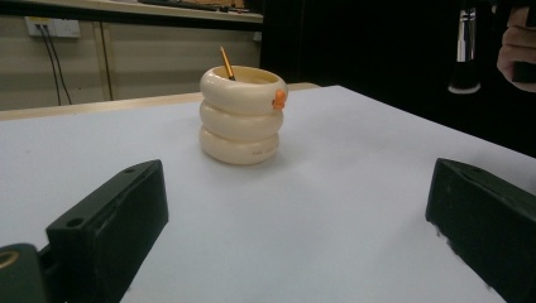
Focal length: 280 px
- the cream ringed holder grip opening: 9.6 centimetres
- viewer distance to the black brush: 25.5 centimetres
